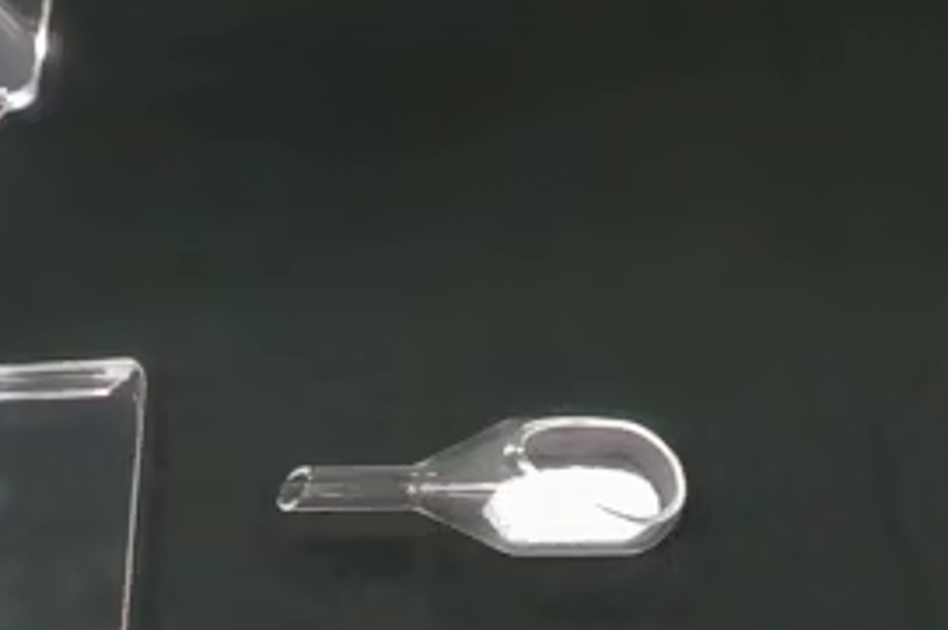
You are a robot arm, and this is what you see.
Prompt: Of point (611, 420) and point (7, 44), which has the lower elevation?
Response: point (611, 420)

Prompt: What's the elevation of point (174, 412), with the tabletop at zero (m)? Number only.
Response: 0.000

